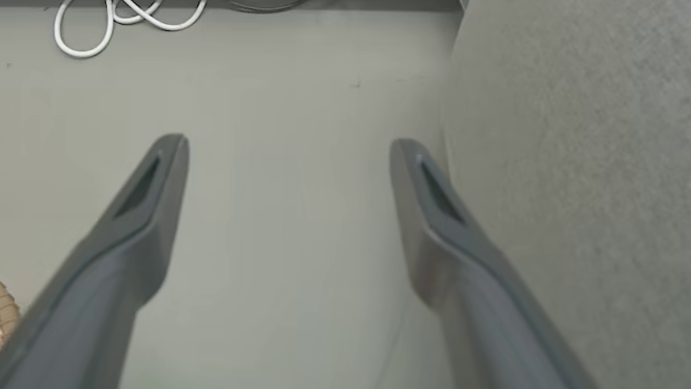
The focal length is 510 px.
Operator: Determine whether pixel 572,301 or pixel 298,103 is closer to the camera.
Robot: pixel 572,301
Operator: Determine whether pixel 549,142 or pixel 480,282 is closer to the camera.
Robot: pixel 480,282
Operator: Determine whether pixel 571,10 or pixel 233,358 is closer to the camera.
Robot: pixel 571,10
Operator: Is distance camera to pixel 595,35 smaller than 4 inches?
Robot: no
